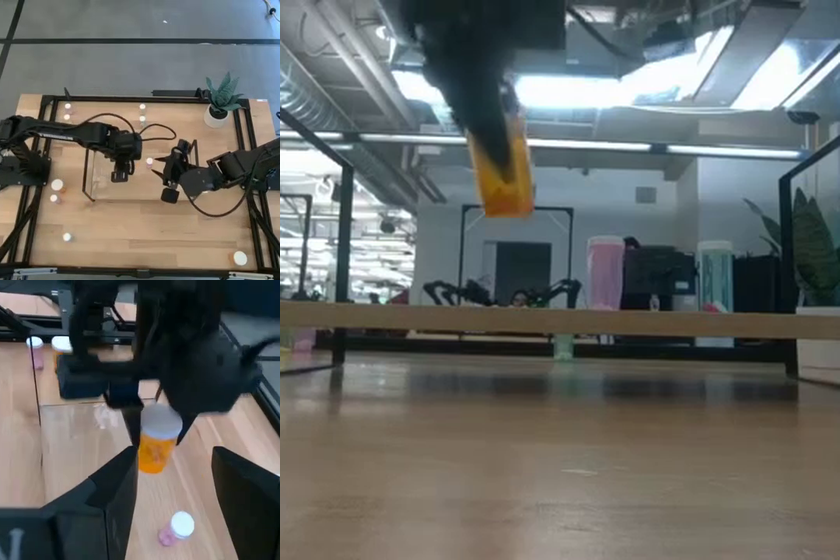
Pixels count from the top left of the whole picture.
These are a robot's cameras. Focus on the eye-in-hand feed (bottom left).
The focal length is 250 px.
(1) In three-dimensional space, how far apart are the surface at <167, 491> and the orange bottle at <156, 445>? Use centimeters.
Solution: 12.9 centimeters
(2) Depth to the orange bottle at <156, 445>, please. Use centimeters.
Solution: 25.8 centimeters
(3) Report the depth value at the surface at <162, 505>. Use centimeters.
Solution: 34.5 centimeters
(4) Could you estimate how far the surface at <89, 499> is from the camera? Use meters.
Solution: 0.065 meters
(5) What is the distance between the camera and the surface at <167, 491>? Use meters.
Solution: 0.359 meters
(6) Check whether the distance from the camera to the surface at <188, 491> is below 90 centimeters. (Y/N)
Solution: Y
